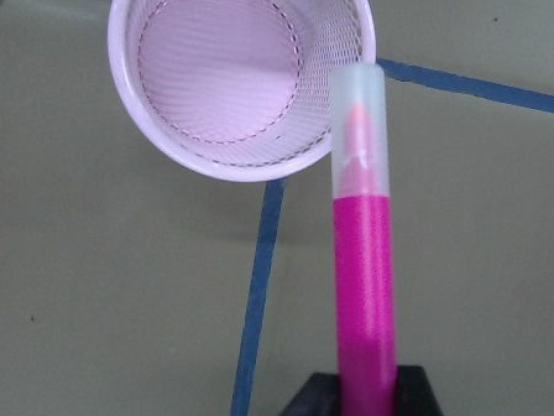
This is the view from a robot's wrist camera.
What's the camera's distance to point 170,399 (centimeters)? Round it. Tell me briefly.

In this image, the depth of point 170,399 is roughly 31 cm.

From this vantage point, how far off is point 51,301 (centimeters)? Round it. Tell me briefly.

Point 51,301 is at a depth of 29 cm.

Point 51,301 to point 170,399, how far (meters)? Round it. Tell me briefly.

As the crow flies, point 51,301 to point 170,399 is 0.08 m.

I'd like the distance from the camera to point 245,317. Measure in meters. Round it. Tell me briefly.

In this image, the depth of point 245,317 is roughly 0.31 m.

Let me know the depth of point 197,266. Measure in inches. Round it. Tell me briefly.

Looking through the camera, point 197,266 is about 12 in away.

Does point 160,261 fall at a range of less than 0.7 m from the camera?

Yes

